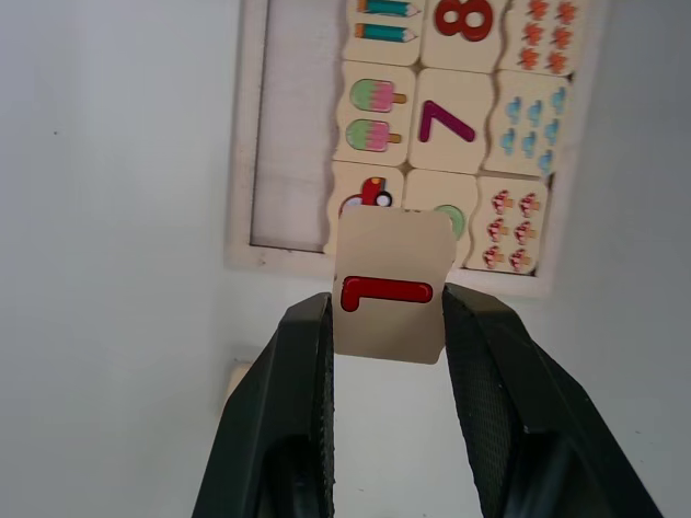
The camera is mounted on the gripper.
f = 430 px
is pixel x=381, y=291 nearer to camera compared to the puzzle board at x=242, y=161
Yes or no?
Yes
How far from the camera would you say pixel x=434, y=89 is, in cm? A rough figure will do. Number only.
15
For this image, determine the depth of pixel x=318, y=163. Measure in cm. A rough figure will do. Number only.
16
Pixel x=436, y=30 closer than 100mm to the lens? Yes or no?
No
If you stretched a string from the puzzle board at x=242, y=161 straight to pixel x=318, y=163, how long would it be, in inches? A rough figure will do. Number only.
1
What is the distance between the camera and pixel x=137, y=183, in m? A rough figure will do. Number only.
0.16
